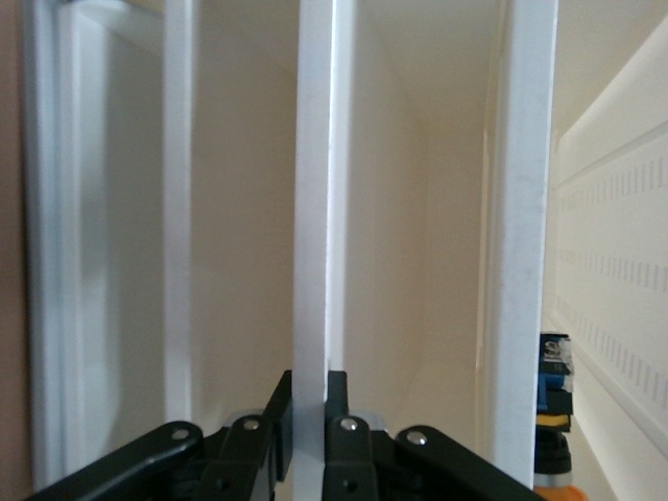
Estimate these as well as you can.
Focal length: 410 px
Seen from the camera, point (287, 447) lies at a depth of 0.131 m.
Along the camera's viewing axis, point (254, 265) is 0.228 m out.
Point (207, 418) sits 0.192 m from the camera.
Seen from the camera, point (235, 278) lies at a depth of 0.212 m.
